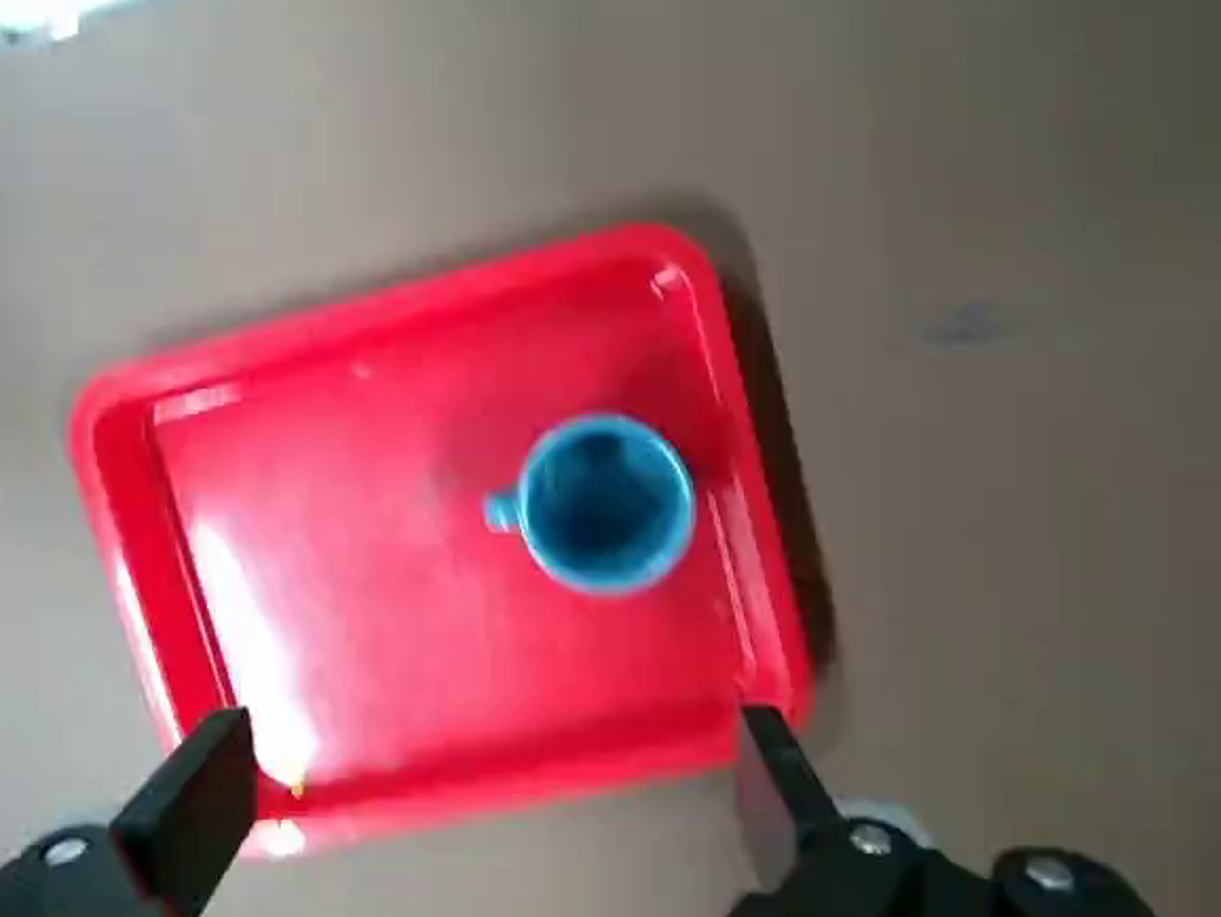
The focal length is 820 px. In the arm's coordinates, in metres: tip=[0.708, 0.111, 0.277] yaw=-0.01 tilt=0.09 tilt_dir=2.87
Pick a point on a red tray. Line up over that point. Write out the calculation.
Red tray: at (288, 474)
Going straight down, the gripper lands at: (575, 486)
Offset right in the picture ≈ -0.152 m
Offset up in the picture ≈ 0.003 m
Picture right, in the arm's axes = (cos(yaw), sin(yaw)) = (cos(-0.01), sin(-0.01)) = (1.000, -0.010)
Picture up, in the arm's axes = (-sin(yaw), cos(yaw)) = (0.010, 1.000)
Move = offset right × picture right + offset up × picture up = -0.152 × (1.000, -0.010) + 0.003 × (0.010, 1.000) = (-0.152, 0.005) m
New position = tip + move = (0.708, 0.111) + (-0.152, 0.005) = (0.556, 0.116) m
Length of the move = √((-0.152)² + 0.005²) = 0.152 m
Lined up before moving (within 0.02 m)? 0.152 ≥ 0.02, so no
